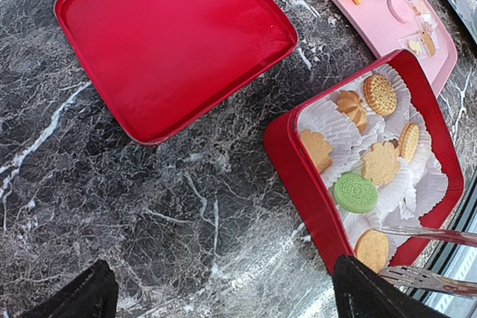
Suppose a coordinate system puts the pink round cookie at a lower x than the red lid. Toward which image side, left or right, does x increase?

left

Answer true or false: the pink round cookie is to the right of the red lid.

true

